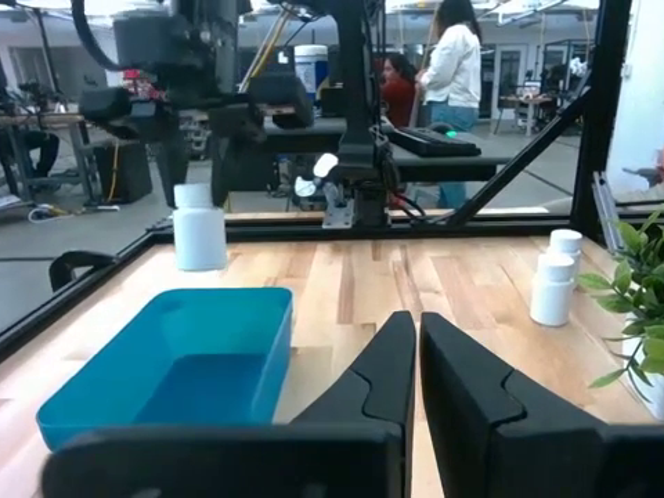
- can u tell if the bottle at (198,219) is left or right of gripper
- left
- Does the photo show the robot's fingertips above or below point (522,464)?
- above
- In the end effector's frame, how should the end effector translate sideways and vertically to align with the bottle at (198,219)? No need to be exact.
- 15 cm to the left, 4 cm down
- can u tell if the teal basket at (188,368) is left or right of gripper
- left
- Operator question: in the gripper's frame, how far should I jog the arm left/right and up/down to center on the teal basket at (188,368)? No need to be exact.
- 19 cm to the left, 20 cm down
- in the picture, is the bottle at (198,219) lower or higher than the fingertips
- higher
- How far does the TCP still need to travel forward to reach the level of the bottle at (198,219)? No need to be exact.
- 24 cm
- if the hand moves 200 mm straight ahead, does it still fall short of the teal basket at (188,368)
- yep
